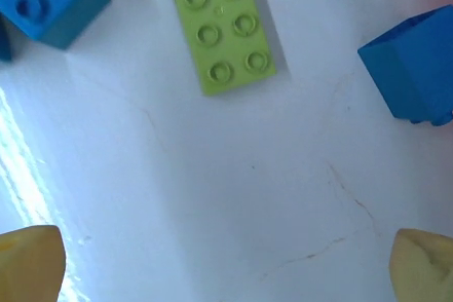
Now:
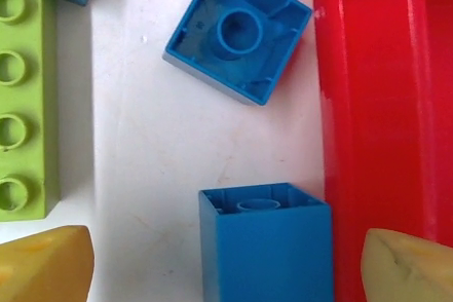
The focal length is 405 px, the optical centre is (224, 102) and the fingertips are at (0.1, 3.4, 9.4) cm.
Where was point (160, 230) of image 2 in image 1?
[334, 83]
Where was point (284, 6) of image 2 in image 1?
out of view
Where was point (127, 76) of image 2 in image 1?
out of view
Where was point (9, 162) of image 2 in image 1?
[248, 43]
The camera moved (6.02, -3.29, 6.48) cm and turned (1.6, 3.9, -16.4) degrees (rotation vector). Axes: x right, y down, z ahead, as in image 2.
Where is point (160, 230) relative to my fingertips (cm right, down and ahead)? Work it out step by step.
In image 1: (334, 83)
Lens distortion: small
Corrected for the turn = (334, 83) rotated by (-1.6, -3.9, 16.4) degrees = (305, 122)
Shift in x = 305 - 160 = 145 px
Pixels from centre = 305 - 224 = 81 px
Depth = (focal length × move right - pixels from centre × move ahead) / shift = (405 × 6.02 - 81 × 6.48) / 145 = (2438.1 - 524.88) / 145 = 1913.22 / 145 = 13.2 cm
Right of the camera = (x - centre x) × depth / focal length = (160 - 224) × 13.2 / 405 = -2.1 cm
Down from the camera = (y - centre y) × depth / focal length = (230 - 102) × 13.2 / 405 = 4.2 cm
From the fingertips = (right, down, depth) - fingertips = (-2.1, 4.2, 13.2) - (0.1, 3.4, 9.4) = (-2.2, 0.8, 3.8) cm
Is that point where the fingertips would close? no
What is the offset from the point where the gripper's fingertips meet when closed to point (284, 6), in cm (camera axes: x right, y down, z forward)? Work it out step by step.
In image 1: out of view, so can't triangulate
Depth by eye ≈ 11.8 cm
Right of the camera = (x - centre x) × depth / focal length = (284 - 224) × 11.8 / 405 = 1.7 cm
Down from the camera = (y - centre y) × depth / focal length = (6 - 102) × 11.8 / 405 = -2.8 cm
From the fingertips = (right, down, depth) - fingertips = (1.7, -2.8, 11.8) - (0.1, 3.4, 9.4) = (1.6, -6.2, 2.4) cm
Is that point where the fingertips would close? no
